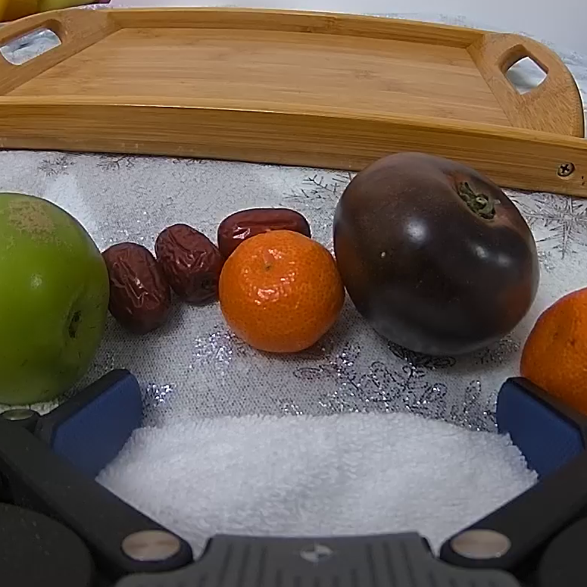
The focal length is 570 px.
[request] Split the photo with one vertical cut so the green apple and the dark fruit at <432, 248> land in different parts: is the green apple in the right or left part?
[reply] left
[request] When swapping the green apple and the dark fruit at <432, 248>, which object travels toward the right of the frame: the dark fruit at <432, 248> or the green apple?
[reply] the green apple
